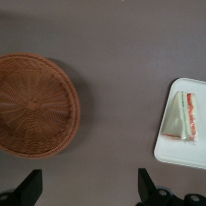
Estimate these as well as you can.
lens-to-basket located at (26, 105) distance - 0.502 m.
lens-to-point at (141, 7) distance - 0.439 m.
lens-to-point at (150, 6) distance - 0.437 m.
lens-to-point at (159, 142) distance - 0.504 m.
